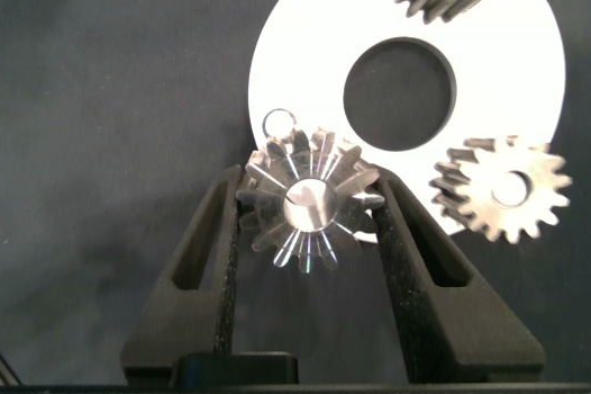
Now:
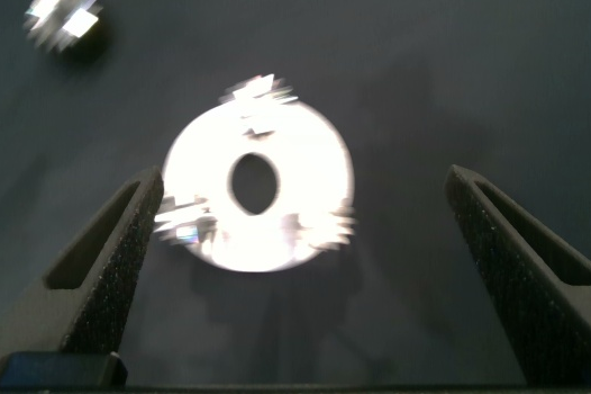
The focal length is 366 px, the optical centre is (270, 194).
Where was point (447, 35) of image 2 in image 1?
out of view
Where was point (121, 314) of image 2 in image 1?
on the gripper
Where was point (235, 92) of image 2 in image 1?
out of view
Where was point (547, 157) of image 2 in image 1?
out of view
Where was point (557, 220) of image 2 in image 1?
out of view
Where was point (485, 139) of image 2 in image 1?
out of view
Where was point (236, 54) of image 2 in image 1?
out of view
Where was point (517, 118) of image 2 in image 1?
out of view
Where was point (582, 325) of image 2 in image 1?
on the gripper
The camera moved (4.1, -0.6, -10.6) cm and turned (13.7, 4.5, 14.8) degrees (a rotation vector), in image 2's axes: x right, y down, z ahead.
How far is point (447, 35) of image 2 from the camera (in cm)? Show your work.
Same point in image 1: out of view, so can't triangulate
Depth ≈ 29.4 cm
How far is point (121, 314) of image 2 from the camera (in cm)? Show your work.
Same point in image 1: it moves with the camera, so can't triangulate
Depth ≈ 9.4 cm
